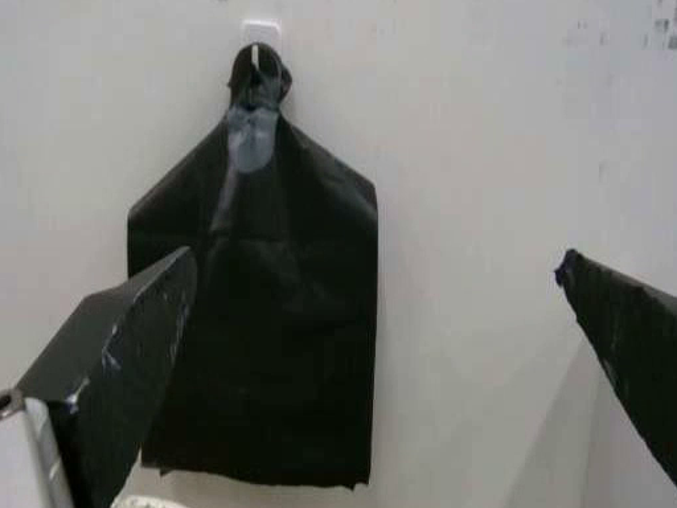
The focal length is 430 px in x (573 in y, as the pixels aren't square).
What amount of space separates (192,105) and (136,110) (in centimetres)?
7.4

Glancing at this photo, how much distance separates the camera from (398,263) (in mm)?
592

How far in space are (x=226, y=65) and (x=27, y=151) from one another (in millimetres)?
285

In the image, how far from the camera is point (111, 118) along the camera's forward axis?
1.831 feet

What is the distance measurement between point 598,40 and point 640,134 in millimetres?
110

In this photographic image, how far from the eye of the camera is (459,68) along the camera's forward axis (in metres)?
0.554

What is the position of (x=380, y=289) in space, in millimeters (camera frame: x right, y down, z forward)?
(56, 36, 597)

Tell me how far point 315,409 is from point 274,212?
19.4cm

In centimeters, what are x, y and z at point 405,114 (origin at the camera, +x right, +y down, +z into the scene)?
(8.6, -13.6, 56.2)

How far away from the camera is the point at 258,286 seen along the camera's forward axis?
0.526 metres

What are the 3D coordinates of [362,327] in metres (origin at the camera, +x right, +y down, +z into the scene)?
(0.028, 0.066, 0.516)

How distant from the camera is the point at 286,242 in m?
0.516

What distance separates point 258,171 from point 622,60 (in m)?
0.475

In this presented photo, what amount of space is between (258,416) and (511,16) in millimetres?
498

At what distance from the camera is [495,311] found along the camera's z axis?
1.979ft

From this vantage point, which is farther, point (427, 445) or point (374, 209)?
point (427, 445)

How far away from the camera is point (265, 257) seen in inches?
20.45

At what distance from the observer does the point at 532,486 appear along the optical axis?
2.121 feet

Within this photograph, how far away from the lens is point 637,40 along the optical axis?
1.805 feet
